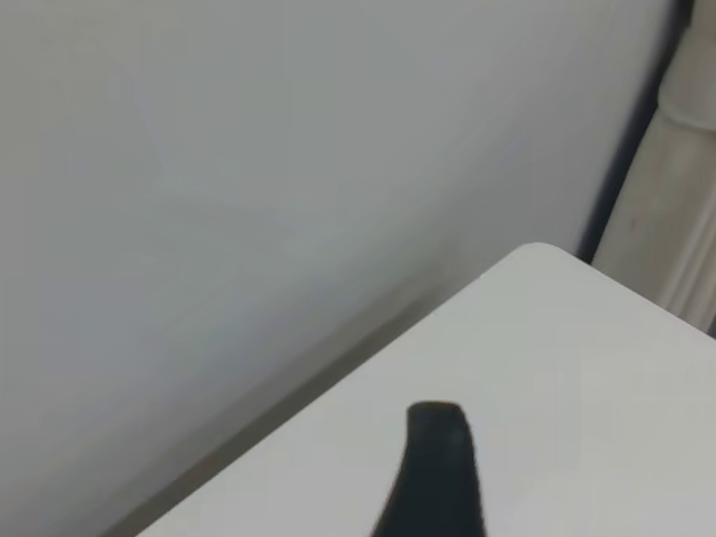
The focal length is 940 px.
Q1. which is deeper point (459, 443) or point (474, 173)
A1. point (474, 173)

Q2. Okay, point (645, 25) versus point (455, 209): which one's closer to the camera?
A2. point (455, 209)

Q3. Which is nearer to us in this shot, point (505, 158) or point (619, 502)?
A3. point (619, 502)

Q4. how far point (455, 209) from point (631, 88)
[inches] Just the number.
A4. 13.3

Q5. Let me know the depth of point (631, 88). [inches] Just the number.
A5. 42.7

Q6. Can you measure point (619, 502) to point (645, 25)? [inches] Just the number.
A6. 22.3

